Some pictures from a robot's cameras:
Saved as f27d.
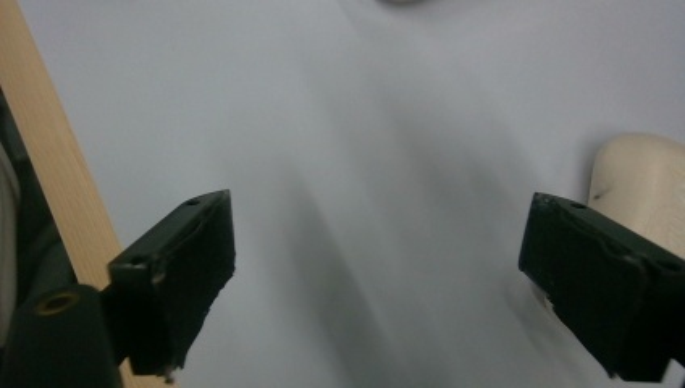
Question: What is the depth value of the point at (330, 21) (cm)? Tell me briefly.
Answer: Close to 18 cm.

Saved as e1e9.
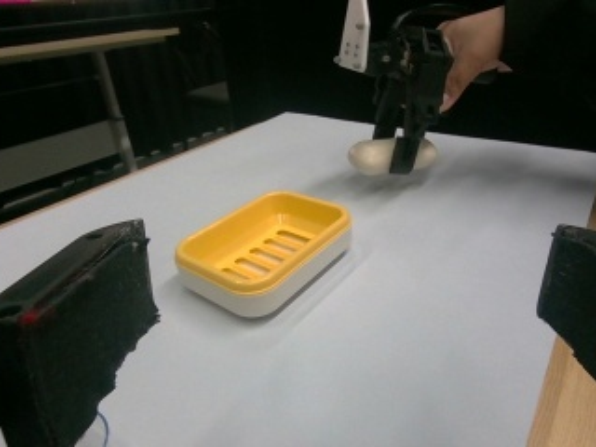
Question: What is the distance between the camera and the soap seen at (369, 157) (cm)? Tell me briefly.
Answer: About 41 cm from the camera.

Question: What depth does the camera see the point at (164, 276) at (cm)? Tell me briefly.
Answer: 34 cm.

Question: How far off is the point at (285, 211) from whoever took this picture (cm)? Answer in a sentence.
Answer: I'd say 37 cm.

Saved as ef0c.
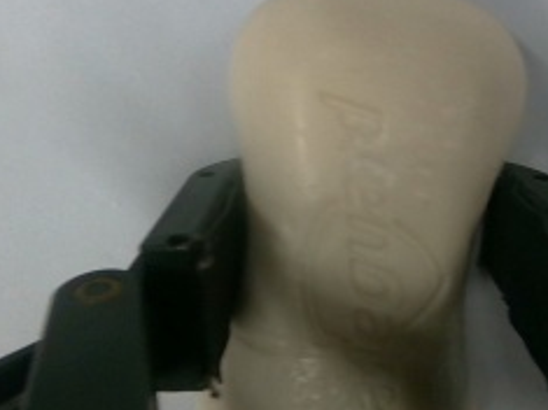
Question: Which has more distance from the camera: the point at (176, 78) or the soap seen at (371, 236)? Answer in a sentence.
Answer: I think the point at (176, 78).

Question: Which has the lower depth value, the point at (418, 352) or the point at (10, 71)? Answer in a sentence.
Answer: The point at (418, 352) is nearer.

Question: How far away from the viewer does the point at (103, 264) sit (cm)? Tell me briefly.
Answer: 12 cm or so.

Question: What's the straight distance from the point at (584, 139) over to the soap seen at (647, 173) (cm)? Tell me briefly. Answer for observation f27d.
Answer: approx 4 cm

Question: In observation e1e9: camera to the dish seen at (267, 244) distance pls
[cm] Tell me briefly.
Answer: Around 35 cm.

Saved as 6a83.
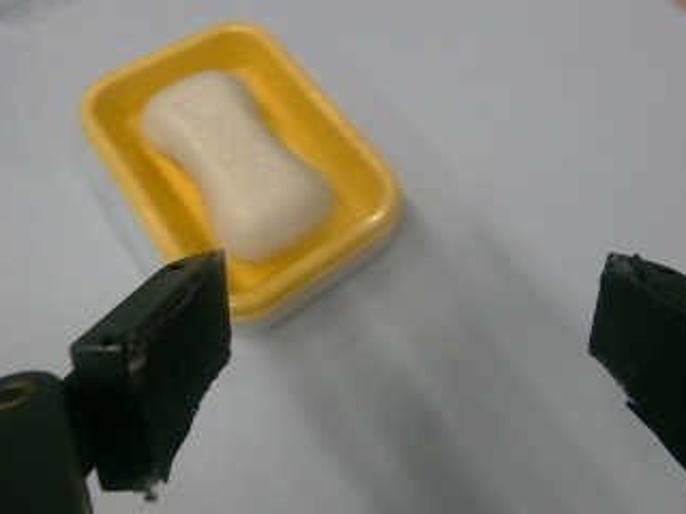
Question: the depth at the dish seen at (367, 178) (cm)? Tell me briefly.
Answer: 20 cm or so.

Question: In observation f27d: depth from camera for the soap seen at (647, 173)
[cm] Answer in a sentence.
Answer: It's about 14 cm away.

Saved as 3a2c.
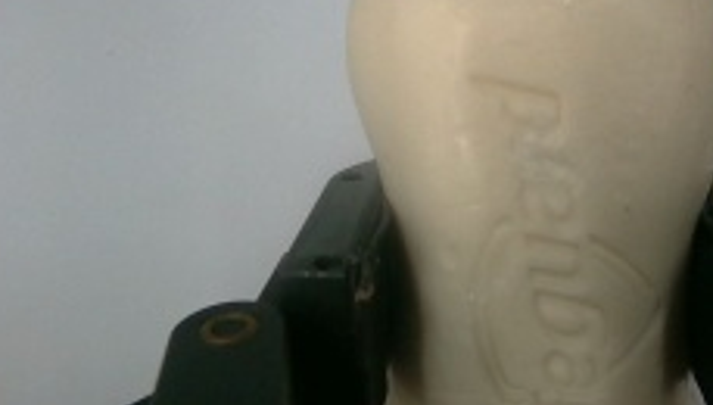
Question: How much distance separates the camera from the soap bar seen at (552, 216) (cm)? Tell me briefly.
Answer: 7 cm or so.

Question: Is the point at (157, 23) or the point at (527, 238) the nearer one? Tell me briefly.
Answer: Looks like the point at (527, 238).

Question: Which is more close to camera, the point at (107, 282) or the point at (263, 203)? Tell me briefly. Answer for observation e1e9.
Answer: Looks like the point at (107, 282).

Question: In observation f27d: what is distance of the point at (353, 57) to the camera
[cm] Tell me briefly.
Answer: About 18 cm from the camera.

